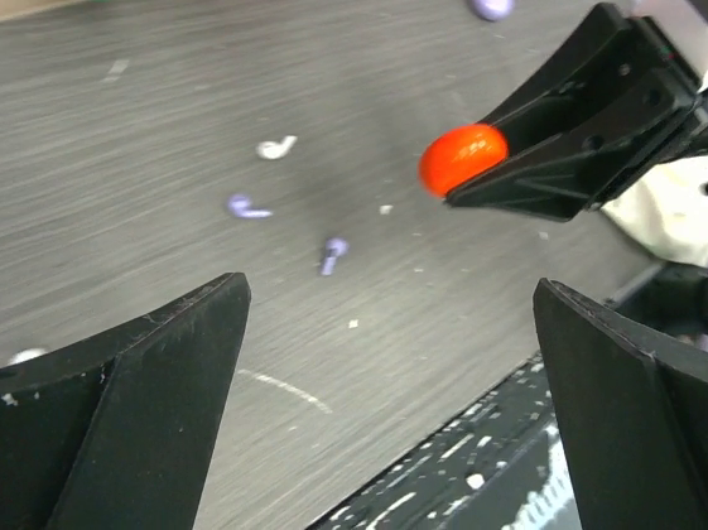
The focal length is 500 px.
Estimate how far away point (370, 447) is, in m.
0.395
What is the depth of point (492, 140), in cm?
25.9
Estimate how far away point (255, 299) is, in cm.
38.2
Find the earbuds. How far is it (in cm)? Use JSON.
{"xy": [331, 255], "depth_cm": 40.6}
